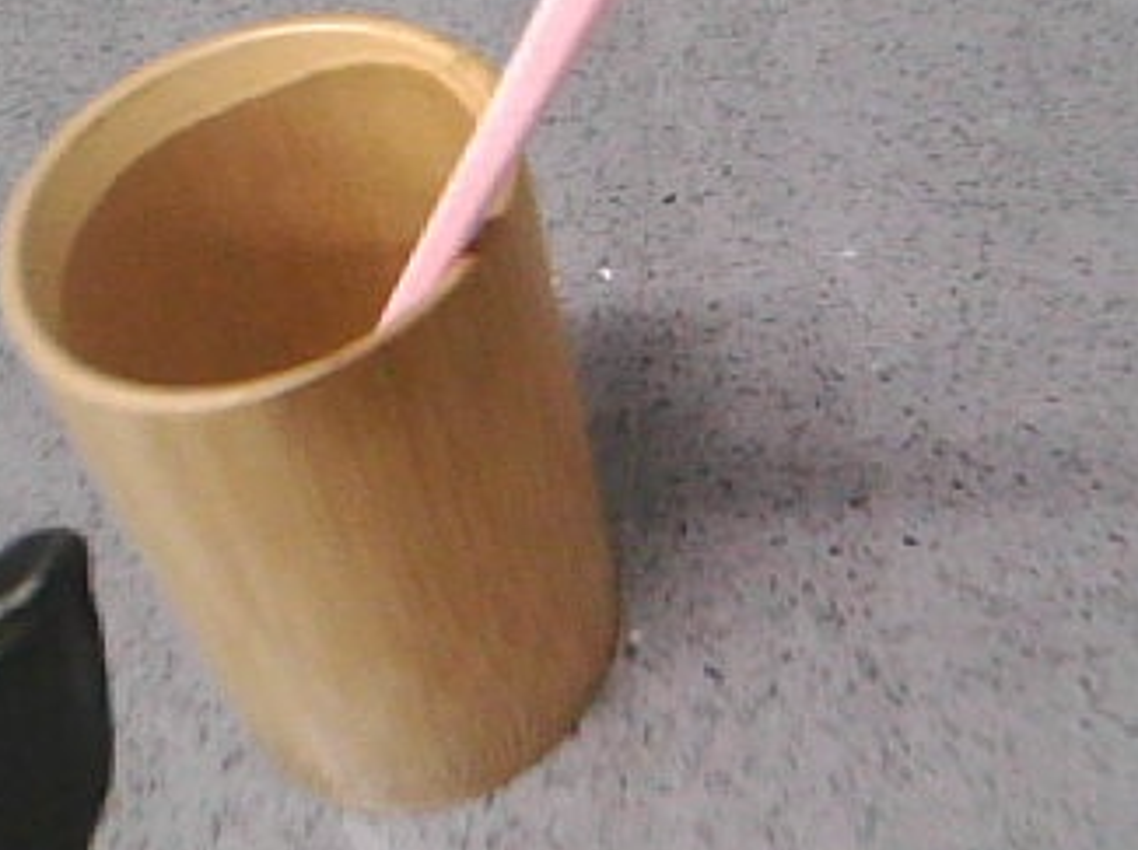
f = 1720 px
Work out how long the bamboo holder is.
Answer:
Roughly 14.6 cm
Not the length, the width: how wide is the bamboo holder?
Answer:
Roughly 7.4 cm
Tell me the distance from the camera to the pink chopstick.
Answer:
Roughly 20.8 cm
